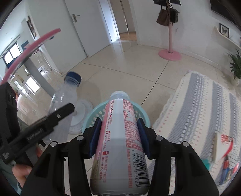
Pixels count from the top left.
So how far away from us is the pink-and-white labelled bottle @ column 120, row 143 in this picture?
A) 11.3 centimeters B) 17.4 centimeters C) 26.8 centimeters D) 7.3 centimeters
D

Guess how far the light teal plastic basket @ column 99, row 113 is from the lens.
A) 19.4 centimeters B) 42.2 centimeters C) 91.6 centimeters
B

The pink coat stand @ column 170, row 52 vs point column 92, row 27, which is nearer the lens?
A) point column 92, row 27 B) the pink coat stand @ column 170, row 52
B

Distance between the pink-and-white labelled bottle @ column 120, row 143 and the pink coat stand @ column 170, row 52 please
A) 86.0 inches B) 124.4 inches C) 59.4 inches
C

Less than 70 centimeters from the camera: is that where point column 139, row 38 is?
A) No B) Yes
A

